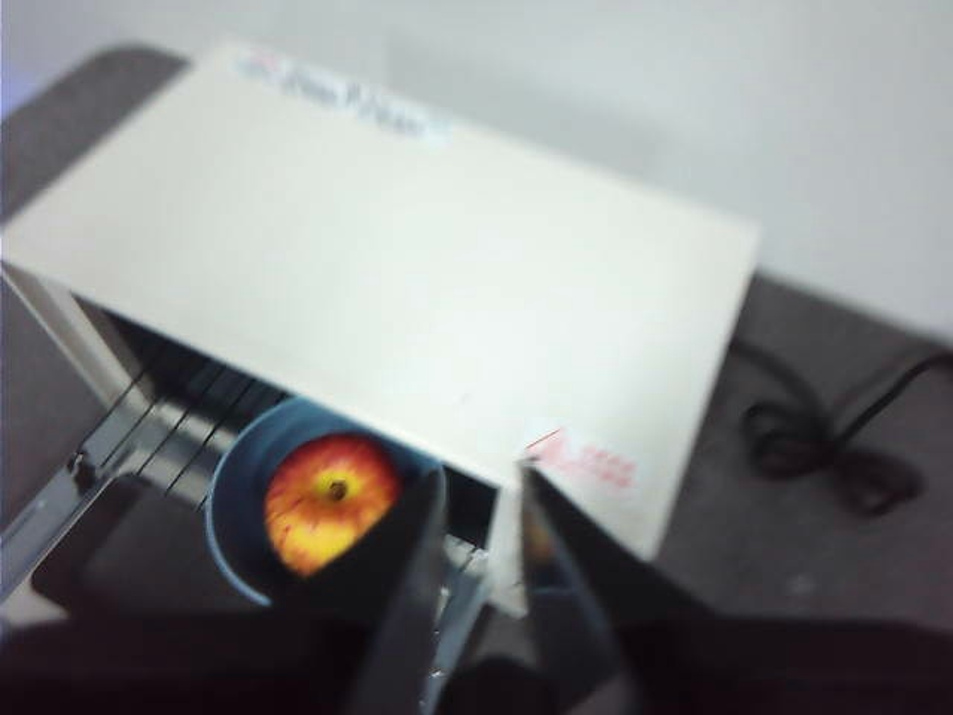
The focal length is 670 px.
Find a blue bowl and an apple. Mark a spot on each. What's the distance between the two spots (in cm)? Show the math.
Blue bowl: pixel (236, 535), depth ≈ 34.1 cm
Apple: pixel (335, 484), depth ≈ 34.6 cm
Difference across the image ≈ 5.5 cm
Depth difference = 34.6 − 34.1 = 0.5 cm
Distance = √(difference across the image² + depth difference²) = √(5.5² + 0.5²) = 5.5 cm
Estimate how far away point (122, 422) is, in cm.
47.1
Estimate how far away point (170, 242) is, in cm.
33.3
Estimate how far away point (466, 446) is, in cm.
28.7
